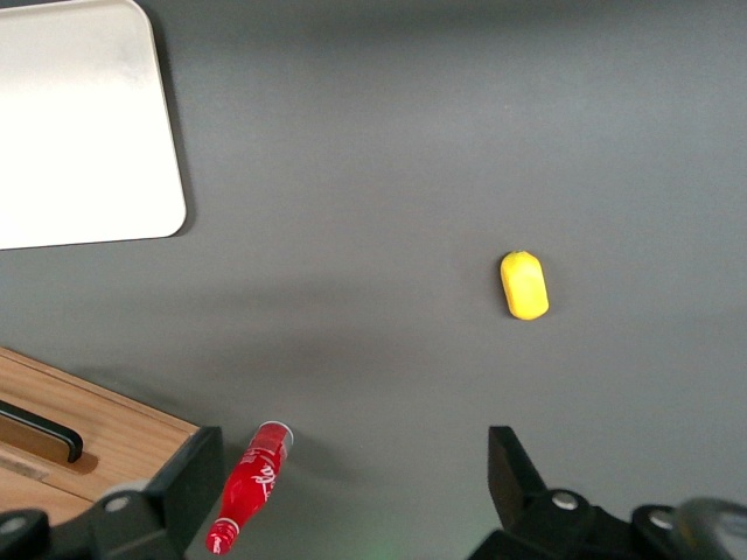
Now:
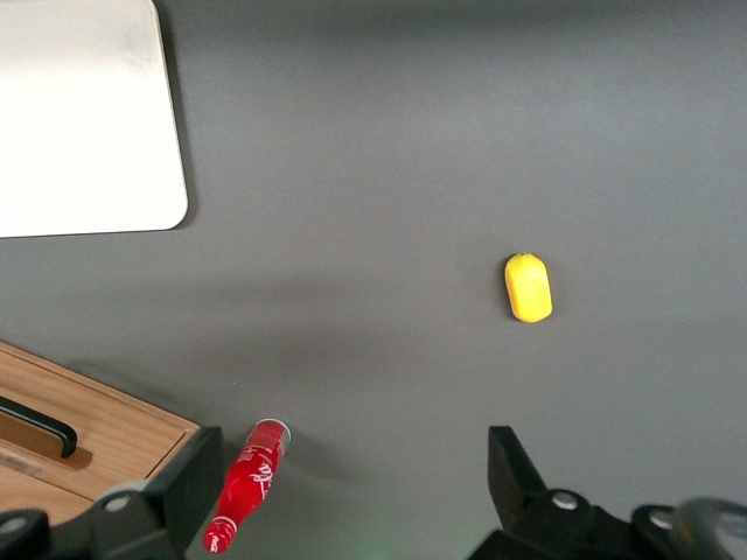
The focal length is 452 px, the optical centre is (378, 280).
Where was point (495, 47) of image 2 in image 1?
[483, 47]
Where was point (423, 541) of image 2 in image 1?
[428, 541]
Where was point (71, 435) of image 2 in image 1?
[77, 440]
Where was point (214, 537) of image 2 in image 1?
[216, 538]
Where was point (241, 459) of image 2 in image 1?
[243, 461]
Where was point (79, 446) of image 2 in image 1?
[85, 451]
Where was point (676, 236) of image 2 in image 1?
[672, 229]
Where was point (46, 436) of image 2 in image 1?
[52, 442]
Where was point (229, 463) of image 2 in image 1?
[231, 465]
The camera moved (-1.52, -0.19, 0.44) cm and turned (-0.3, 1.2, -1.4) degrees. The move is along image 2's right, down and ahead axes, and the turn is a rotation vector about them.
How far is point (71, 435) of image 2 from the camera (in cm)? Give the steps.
Same point in image 1: (77, 440)
Lens distortion: small
With the camera's turn undone = (77, 440) rotated by (0.3, -1.2, 1.4) degrees = (60, 432)
Parallax in x = 60 - 71 = -11 px
Pixels from centre = 60 - 378 = -318 px
Depth = (focal length * move right - pixels from centre * move ahead) / parallax = (452 * (-1.52) - (-318) * 0.44) / (-11) = (-687.04 - (-139.92)) / (-11) = -547.12 / (-11) = 49.7 cm
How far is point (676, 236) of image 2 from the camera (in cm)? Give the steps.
Same point in image 1: (672, 229)
Lens distortion: small
With the camera's turn undone = (672, 229) rotated by (0.3, -1.2, 1.4) degrees = (660, 234)
Parallax in x = 660 - 676 = -16 px
Pixels from centre = 660 - 378 = 282 px
Depth = (focal length * move right - pixels from centre * move ahead) / parallax = (452 * (-1.52) - 282 * 0.44) / (-16) = (-687.04 - 124.08) / (-16) = -811.12 / (-16) = 50.7 cm
